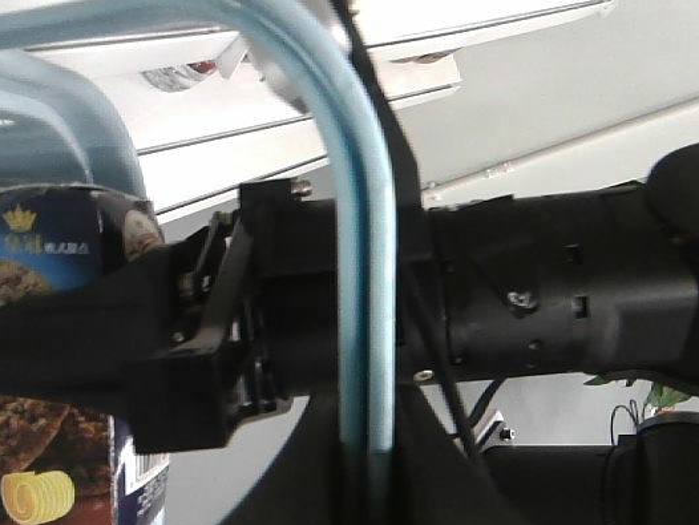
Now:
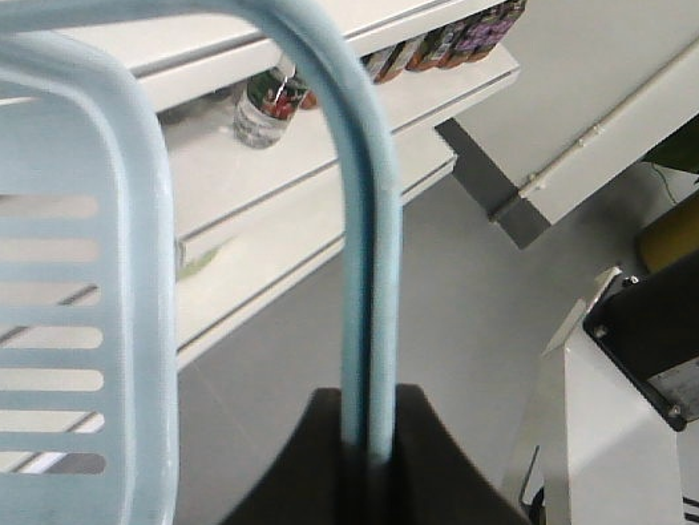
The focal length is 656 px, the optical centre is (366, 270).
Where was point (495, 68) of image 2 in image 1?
[438, 77]
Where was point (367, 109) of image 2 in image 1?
moved
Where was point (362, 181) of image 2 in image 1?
moved
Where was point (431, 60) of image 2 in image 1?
hidden
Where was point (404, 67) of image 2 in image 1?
hidden
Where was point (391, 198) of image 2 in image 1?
moved
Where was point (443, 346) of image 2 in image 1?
hidden
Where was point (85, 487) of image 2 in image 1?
out of view
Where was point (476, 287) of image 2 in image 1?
hidden
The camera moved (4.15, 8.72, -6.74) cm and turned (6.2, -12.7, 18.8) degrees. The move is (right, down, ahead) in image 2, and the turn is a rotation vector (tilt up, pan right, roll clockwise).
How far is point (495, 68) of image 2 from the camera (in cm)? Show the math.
In image 1: (438, 77)
Lens distortion: small
Without the rotation = (438, 77) rotated by (-6.2, 12.7, -18.8) degrees = (528, 108)
Shift in y = 108 − 68 = 40 px
Pixels from centre = 108 − 270 = -162 px
Depth = (focal length × move down − pixels from centre × move ahead) / shift = (656 × 8.72 − (-162) × (-6.74)) / 40 = (5720.32 − 1091.88) / 40 = 4628.44 / 40 = 115.7 cm
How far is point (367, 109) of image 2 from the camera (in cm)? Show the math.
In image 1: it moved, so can't triangulate
Depth ≈ 8.9 cm
